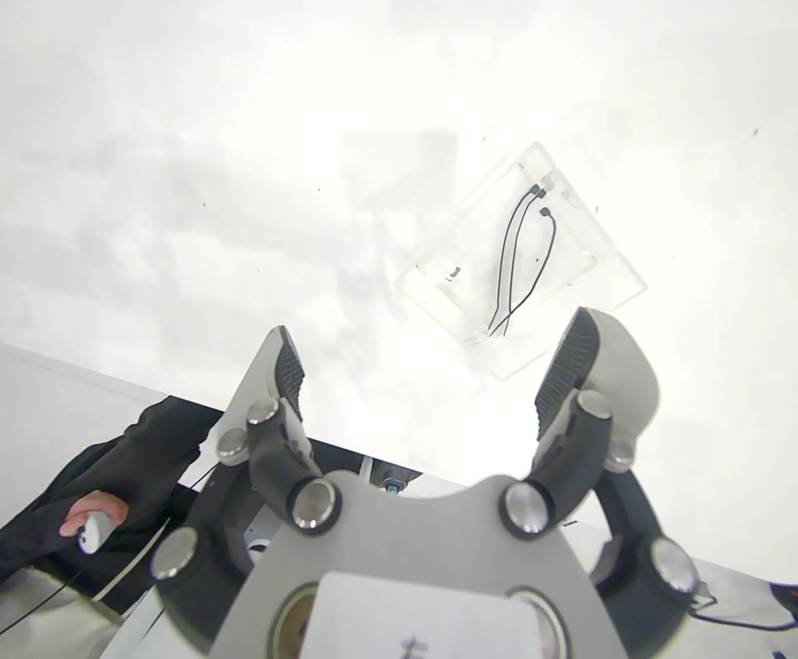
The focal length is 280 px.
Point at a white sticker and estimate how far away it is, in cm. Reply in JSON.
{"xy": [361, 616], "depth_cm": 4.4}
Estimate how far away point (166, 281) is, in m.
0.206
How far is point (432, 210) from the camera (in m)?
0.169
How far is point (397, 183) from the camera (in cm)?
16.4
